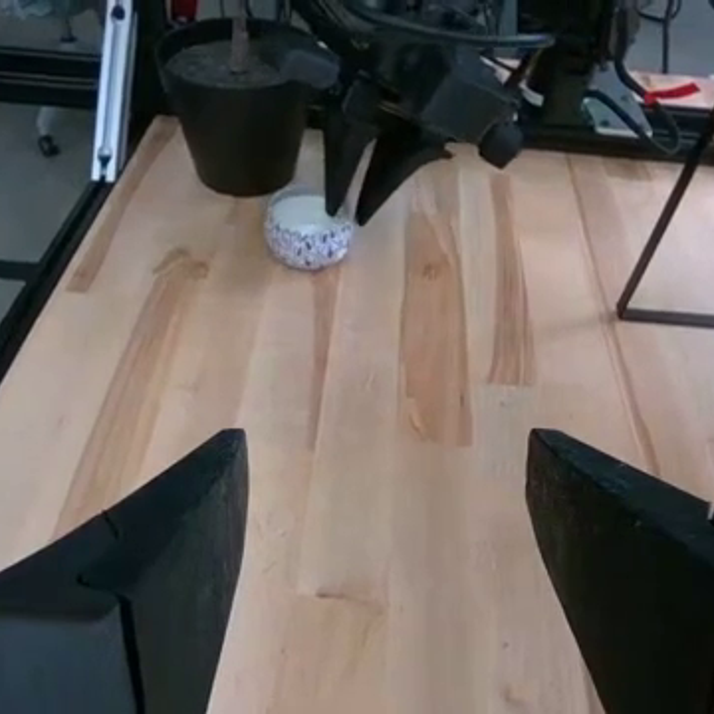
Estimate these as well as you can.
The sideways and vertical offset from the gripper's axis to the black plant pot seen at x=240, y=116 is 3.1 inches left and 2.1 inches up.
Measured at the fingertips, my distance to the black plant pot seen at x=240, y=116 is 15.4 inches.
